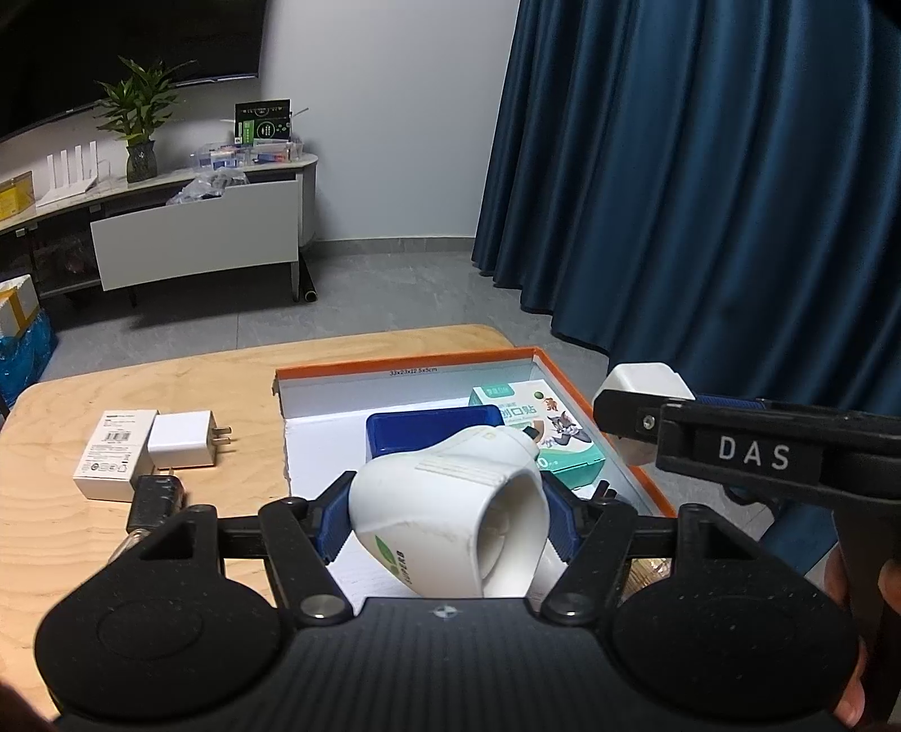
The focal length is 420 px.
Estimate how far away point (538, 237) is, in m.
1.300
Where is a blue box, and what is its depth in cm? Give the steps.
Location: (389, 431)
Opposite edges: (367, 438), (499, 409)
Apparent size = √((499 - 367)² + (438 - 409)²) = 135 px
Actual size ≈ 8.8 cm
Distance from the camera = focal length · actual size / apparent size = 420 · 8.8 / 135 = 27.4 cm
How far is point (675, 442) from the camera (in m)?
0.104
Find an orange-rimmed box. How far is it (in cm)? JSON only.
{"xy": [326, 402], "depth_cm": 32.7}
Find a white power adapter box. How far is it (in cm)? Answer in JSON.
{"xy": [183, 438], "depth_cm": 26.2}
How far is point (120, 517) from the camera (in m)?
0.221
